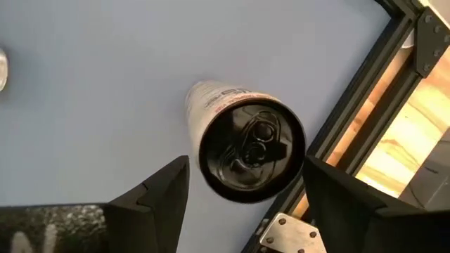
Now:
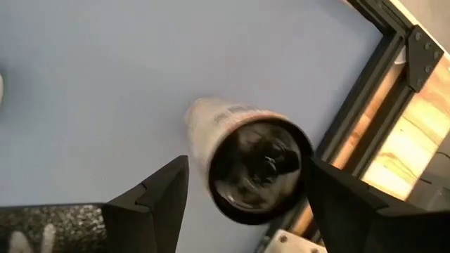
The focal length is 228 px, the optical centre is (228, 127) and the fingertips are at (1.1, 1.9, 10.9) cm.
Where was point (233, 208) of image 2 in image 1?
[225, 187]
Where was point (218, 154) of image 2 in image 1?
[208, 134]
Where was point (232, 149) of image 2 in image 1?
[222, 130]
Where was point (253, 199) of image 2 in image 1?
[245, 179]
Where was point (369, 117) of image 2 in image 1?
[373, 102]
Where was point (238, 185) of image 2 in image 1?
[230, 166]
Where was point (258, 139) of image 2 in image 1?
[248, 120]
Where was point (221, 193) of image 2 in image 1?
[213, 173]
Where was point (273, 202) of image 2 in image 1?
[266, 181]
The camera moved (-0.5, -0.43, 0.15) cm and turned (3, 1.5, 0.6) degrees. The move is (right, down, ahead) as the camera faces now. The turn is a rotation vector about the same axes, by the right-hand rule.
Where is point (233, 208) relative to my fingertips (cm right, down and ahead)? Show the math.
In image 1: (225, 187)
Lens distortion: small, but the point shifts too little to triangulate reliably
Estimated depth ≈ 10.5 cm
Right of the camera = (x − centre x) × depth / focal length = (233 − 228) × 10.5 / 228 = 0.2 cm
Down from the camera = (y − centre y) × depth / focal length = (208 − 127) × 10.5 / 228 = 3.7 cm
From the fingertips = (right, down, depth) − fingertips = (0.2, 3.7, 10.5) − (1.1, 1.9, 10.9) = (-0.9, 1.8, -0.4) cm
Is that point where the fingertips would close? maybe
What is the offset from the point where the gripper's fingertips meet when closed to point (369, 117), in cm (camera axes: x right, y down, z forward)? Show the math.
In image 1: (373, 102)
Lens distortion: small
Without the rotation = (373, 102) rotated by (-3, -1.5, -0.6) degrees = (364, 113)
Shift in x = 364 − 369 = -5 px, too small to triangulate
Estimated depth ≈ 26.5 cm
Right of the camera = (x − centre x) × depth / focal length = (369 − 228) × 26.5 / 228 = 16.4 cm
Down from the camera = (y − centre y) × depth / focal length = (117 − 127) × 26.5 / 228 = -1.2 cm
From the fingertips = (right, down, depth) − fingertips = (16.4, -1.2, 26.5) − (1.1, 1.9, 10.9) = (15.3, -3.1, 15.6) cm
Is that point where the fingertips would close? no
